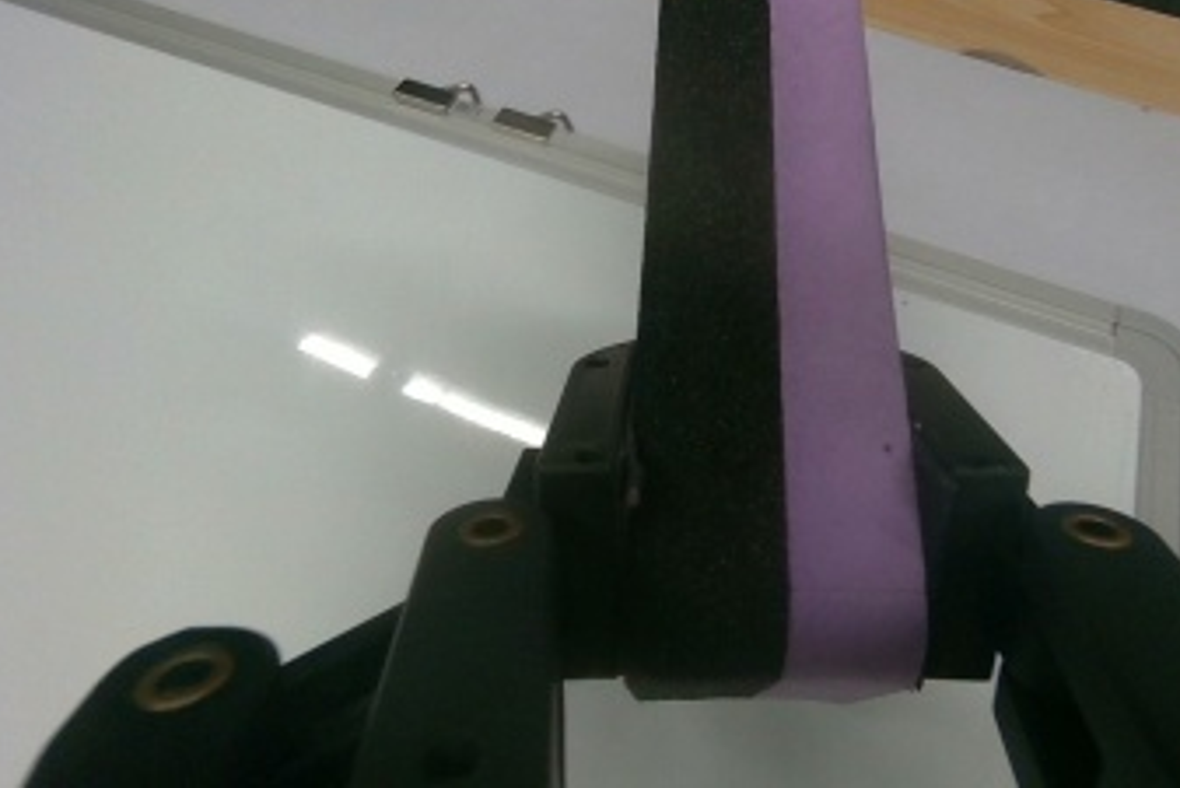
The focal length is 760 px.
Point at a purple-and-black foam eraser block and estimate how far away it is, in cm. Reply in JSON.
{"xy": [779, 551], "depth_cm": 7.7}
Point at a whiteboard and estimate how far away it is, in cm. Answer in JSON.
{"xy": [183, 218], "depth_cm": 20.7}
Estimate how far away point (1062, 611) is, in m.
0.062
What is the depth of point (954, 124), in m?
0.258
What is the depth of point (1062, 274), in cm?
22.6
